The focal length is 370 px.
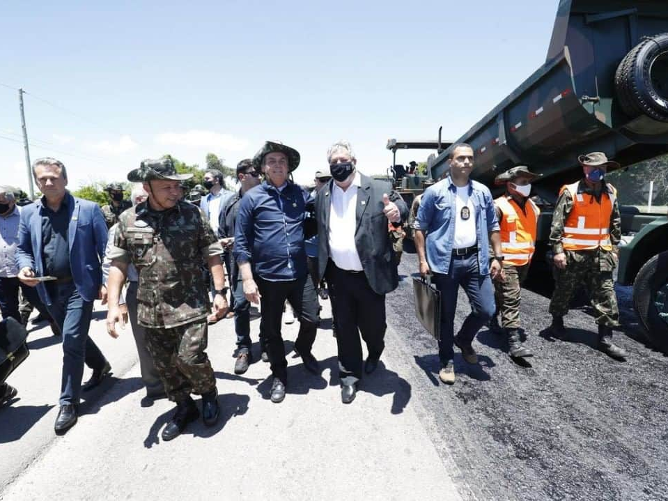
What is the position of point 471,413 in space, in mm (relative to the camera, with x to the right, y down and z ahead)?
(973, 1157, 2620)

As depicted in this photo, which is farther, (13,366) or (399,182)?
(399,182)

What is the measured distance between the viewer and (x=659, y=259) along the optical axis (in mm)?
3469

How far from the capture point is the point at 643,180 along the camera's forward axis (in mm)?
16615

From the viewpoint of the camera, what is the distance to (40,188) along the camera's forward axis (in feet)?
8.61

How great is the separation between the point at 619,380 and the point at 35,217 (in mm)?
4774

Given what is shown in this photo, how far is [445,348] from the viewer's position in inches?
122

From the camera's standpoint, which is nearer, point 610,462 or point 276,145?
point 610,462

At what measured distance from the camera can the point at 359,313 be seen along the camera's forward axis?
302 cm

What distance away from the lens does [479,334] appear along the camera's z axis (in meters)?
4.11

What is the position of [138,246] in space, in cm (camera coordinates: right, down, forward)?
(-127, -3, 236)

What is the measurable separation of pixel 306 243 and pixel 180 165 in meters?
38.0

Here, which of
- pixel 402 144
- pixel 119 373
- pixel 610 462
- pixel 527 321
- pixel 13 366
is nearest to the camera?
pixel 610 462

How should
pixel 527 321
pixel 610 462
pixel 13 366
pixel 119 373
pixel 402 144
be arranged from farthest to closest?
pixel 402 144 → pixel 527 321 → pixel 119 373 → pixel 13 366 → pixel 610 462

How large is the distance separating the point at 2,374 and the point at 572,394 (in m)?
4.23

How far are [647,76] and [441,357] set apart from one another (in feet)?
11.7

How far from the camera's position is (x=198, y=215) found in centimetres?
256

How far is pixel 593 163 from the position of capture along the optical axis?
3.40m

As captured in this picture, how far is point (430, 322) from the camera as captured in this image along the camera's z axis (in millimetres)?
2822

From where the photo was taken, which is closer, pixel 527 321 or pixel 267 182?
pixel 267 182

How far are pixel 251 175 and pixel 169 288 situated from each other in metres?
1.95

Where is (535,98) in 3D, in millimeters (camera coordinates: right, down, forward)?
(2540, -1919, 4675)

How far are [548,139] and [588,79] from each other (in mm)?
863
